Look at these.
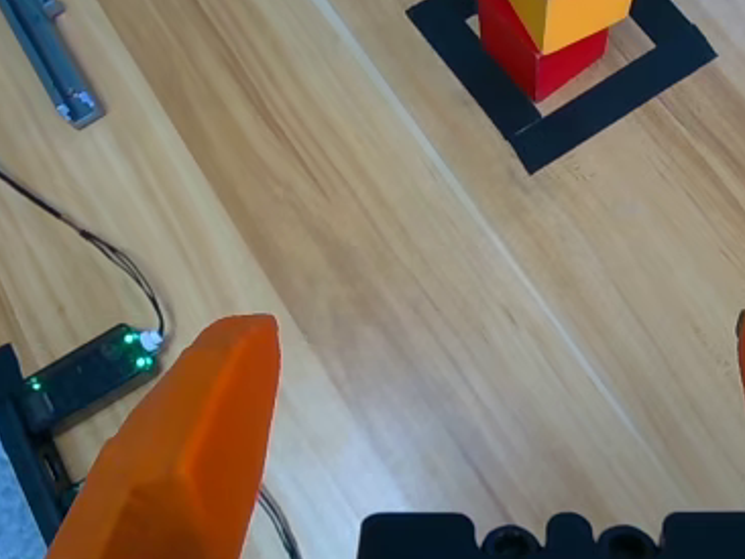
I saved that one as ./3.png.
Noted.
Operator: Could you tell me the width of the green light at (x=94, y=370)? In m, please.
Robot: 0.028 m
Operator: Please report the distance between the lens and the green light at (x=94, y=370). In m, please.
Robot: 0.324 m
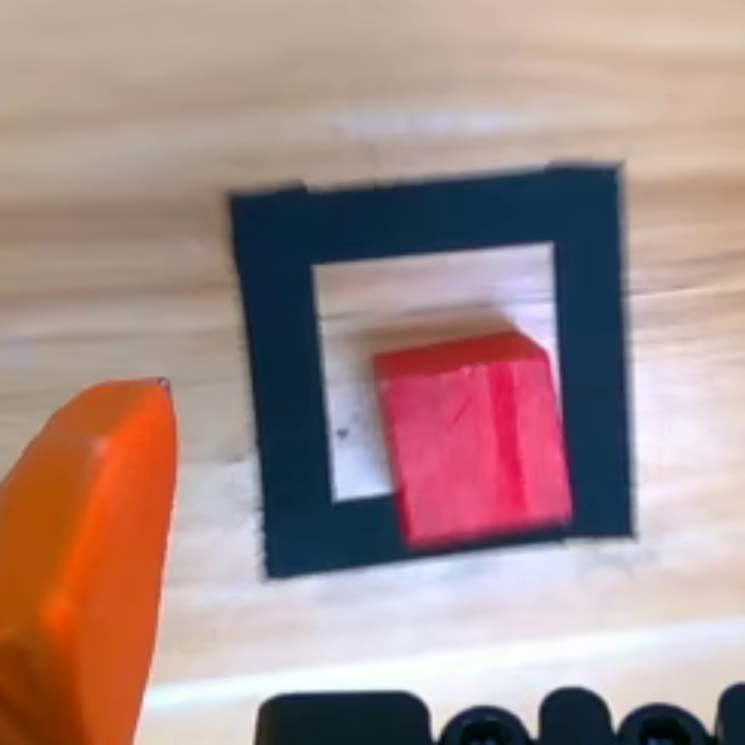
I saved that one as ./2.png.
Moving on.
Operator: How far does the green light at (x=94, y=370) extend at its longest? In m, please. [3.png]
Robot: 0.061 m
